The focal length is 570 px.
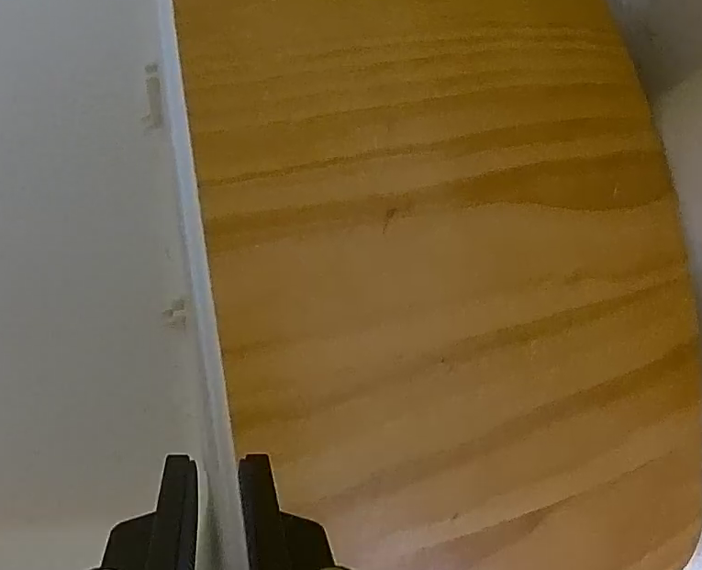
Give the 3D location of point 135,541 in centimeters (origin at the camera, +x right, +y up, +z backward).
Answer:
(-3.4, -4.2, -8.1)

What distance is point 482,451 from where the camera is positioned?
0.607 feet

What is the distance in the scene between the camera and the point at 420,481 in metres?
0.180

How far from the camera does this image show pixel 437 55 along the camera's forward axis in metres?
0.193

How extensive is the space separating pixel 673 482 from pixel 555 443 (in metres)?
0.072

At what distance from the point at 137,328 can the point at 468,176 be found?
0.393 ft

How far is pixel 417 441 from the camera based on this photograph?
0.181m

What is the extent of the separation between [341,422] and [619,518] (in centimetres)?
12.7

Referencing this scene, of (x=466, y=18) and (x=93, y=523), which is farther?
(x=466, y=18)

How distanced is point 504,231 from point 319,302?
7.0cm

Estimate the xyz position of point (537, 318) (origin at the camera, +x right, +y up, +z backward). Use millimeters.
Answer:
(67, -11, -194)

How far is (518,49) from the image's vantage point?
198 mm

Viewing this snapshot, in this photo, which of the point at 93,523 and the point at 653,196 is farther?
the point at 653,196

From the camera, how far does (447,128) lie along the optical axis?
19.1 cm

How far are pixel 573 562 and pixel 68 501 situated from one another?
0.184m

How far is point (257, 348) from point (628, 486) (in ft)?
0.516

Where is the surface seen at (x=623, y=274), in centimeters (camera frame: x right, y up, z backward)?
(10.7, 0.5, -20.3)

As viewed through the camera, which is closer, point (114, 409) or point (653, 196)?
point (114, 409)

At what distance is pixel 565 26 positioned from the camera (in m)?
0.203

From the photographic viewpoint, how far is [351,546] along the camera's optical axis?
17.3 cm

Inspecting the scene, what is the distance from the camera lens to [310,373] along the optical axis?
0.574 ft
